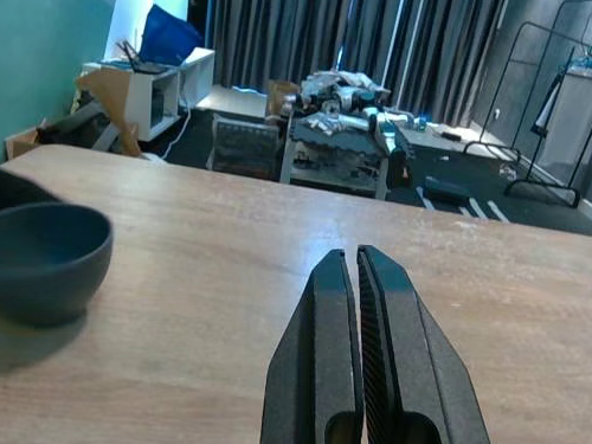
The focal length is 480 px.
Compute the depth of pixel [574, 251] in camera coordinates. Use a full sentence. Pixel [574, 251] is at a depth of 0.652 metres.
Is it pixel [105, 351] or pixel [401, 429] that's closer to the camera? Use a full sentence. Out of pixel [105, 351] and pixel [401, 429], closest to the camera is pixel [401, 429].
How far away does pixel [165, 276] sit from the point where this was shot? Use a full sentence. From the viewpoint of this photo, pixel [165, 276] is 0.431 metres away.
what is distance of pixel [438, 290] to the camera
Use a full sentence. Pixel [438, 290] appears at a camera distance of 0.492 metres.
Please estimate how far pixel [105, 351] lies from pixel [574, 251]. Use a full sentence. The distance of pixel [105, 351] from pixel [574, 251] is about 0.608 metres.
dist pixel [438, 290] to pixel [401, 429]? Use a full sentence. Pixel [438, 290] and pixel [401, 429] are 0.445 metres apart.
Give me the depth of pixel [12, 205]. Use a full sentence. The z-distance from the camera to pixel [12, 205] is 0.391 metres.
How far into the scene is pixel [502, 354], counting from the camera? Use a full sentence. From the lens, pixel [502, 354] is about 0.409 metres away.
